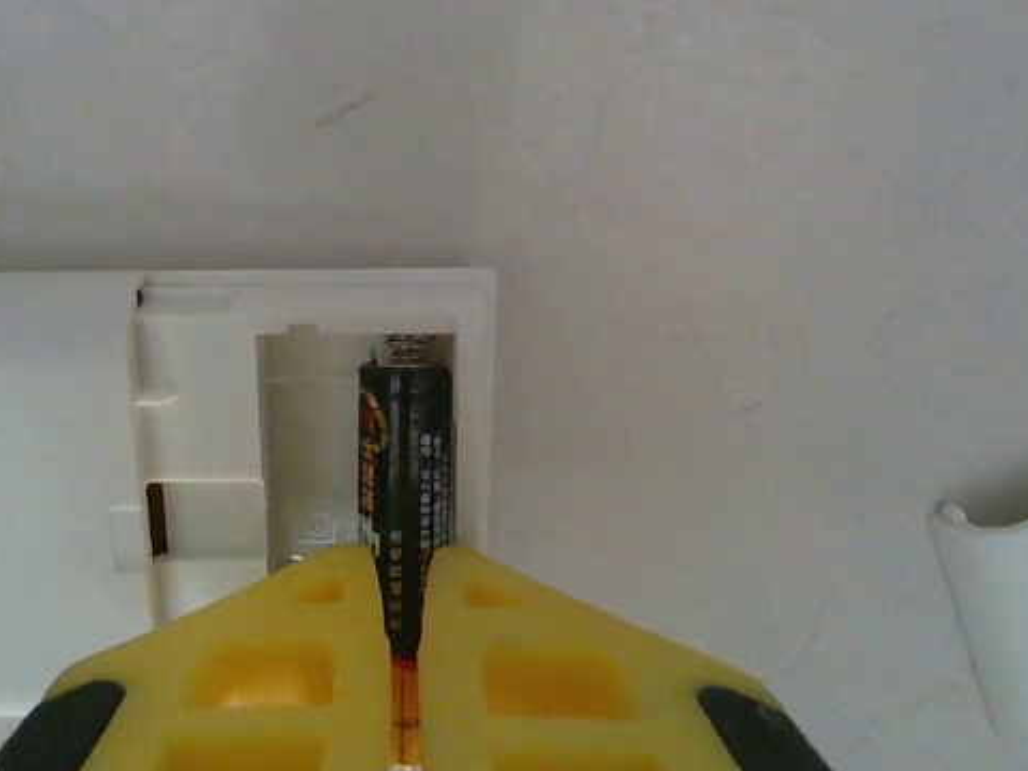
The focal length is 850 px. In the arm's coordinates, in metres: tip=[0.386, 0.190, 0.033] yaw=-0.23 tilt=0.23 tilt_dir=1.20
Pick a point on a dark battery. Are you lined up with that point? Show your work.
Dark battery: at (404, 391)
Spot straight below the gripper: (404, 518)
Offset right in the picture ≈ 0.000 m
Offset up in the picture ≈ 0.024 m
Picture right, in the arm's axes = (cos(yaw), sin(yaw)) = (cos(-0.23), sin(-0.23)) = (0.974, -0.228)
Picture up, in the arm's axes = (-sin(yaw), cos(yaw)) = (0.228, 0.974)
Move = offset right × picture right + offset up × picture up = 0.000 × (0.974, -0.228) + 0.024 × (0.228, 0.974) = (0.005, 0.023) m
Target = tip + move = (0.386, 0.190) + (0.005, 0.023) = (0.391, 0.213) m
Distance to move = √(0.005² + 0.023²) = 0.024 m
Lined up (within 0.02 m)? 0.024 ≥ 0.02, so no
